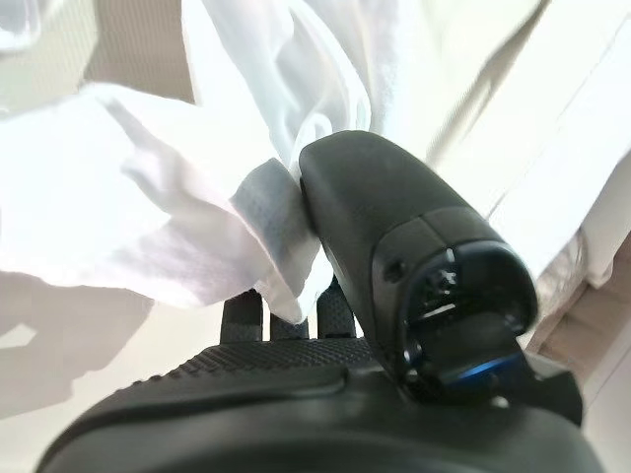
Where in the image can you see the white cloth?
[196,196]

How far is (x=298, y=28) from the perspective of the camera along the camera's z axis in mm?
170

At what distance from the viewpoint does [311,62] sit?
0.583 feet

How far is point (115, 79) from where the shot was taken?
191 mm
